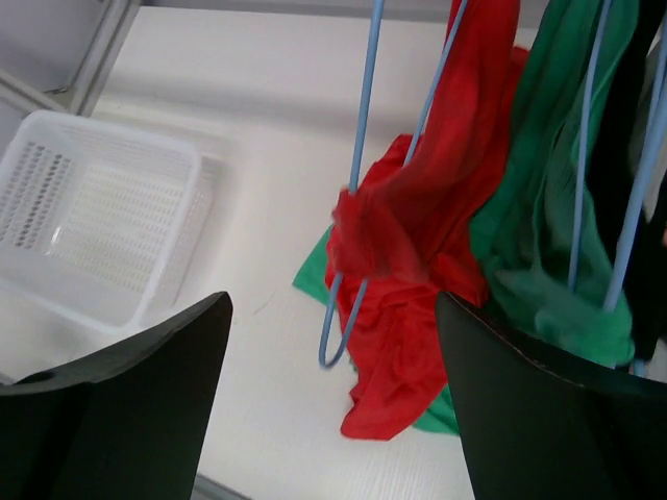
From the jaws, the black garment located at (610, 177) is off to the right as seen in the photo.
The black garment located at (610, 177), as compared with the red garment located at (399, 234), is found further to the right in the image.
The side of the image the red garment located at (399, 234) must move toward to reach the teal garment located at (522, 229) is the right.
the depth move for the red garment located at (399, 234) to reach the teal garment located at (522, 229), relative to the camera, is farther
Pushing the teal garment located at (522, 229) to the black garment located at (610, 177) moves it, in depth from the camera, closer
